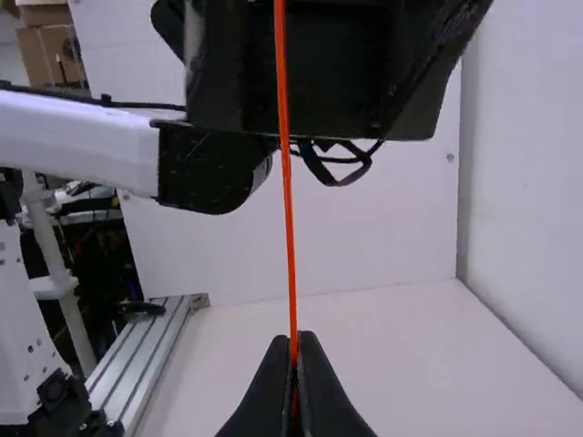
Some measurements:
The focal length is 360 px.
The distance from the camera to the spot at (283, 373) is 7.0 cm.
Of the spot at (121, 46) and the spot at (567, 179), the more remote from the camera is the spot at (121, 46).
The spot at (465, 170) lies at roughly 80.4 cm from the camera.
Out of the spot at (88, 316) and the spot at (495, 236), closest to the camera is the spot at (495, 236).
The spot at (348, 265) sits 86.0 cm from the camera.
